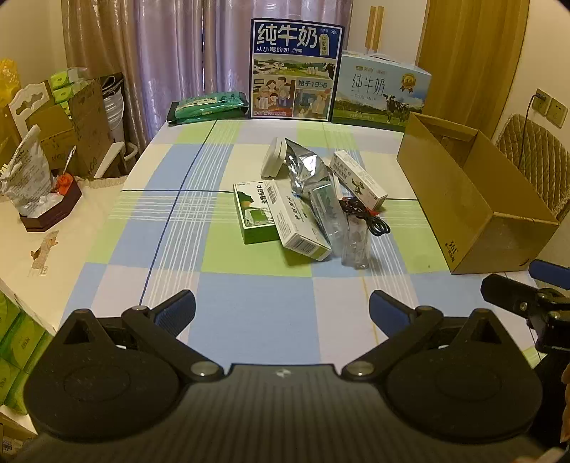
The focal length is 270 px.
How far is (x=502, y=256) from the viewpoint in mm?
323

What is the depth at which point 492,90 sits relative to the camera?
698 millimetres

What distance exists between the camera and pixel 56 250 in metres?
0.634

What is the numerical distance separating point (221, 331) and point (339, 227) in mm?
195

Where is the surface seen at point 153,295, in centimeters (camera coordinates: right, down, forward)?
(-16.6, 8.5, 30.2)

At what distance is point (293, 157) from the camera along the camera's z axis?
487 millimetres

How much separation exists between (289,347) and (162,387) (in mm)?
246

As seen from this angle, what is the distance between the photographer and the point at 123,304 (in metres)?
0.287

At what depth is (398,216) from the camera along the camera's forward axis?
444 mm

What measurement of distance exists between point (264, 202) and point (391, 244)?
0.687ft

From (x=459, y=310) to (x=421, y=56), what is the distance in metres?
0.774

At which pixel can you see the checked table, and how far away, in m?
(249, 303), 0.310 m

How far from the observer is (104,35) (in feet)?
3.334

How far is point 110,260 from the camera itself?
1.086 feet

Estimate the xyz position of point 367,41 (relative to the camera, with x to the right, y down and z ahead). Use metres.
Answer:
(0.379, -0.840, 0.940)

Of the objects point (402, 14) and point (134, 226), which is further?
point (402, 14)

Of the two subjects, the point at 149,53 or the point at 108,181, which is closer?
the point at 108,181

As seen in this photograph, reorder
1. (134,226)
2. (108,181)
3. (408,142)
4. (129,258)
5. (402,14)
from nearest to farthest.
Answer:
1. (129,258)
2. (134,226)
3. (408,142)
4. (402,14)
5. (108,181)
